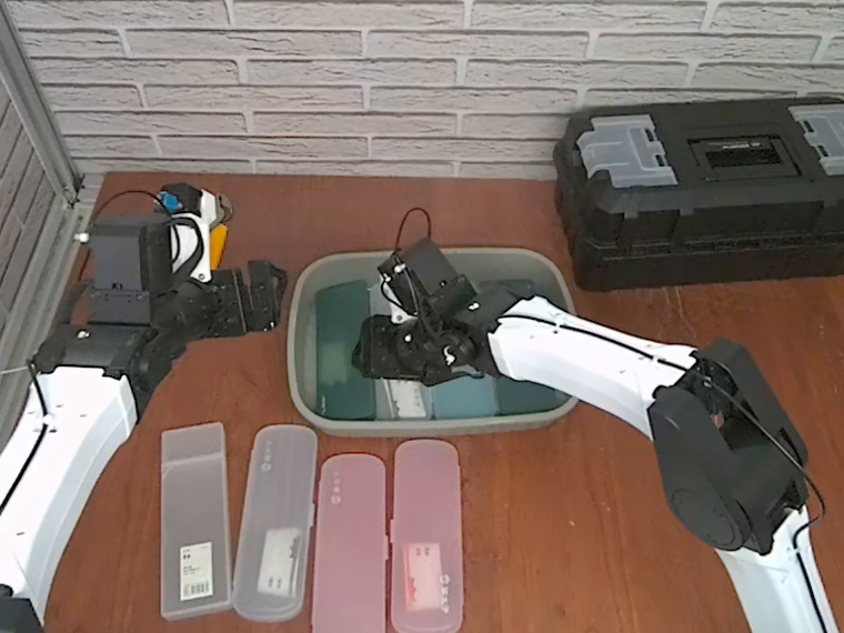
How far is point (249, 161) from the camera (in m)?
1.244
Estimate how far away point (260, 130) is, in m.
1.198
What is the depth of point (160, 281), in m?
0.658
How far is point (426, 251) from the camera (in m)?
0.778
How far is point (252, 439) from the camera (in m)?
0.945
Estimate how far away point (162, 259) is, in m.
0.655
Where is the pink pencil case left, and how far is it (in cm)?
(350, 596), 84.1 cm
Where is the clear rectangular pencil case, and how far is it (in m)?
(194, 544), 0.860 m
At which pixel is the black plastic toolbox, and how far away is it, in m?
(664, 197), 0.986 m
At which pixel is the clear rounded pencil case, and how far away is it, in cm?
(277, 580), 84.5 cm
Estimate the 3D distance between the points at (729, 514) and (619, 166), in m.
0.551
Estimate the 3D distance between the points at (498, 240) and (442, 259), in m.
0.394
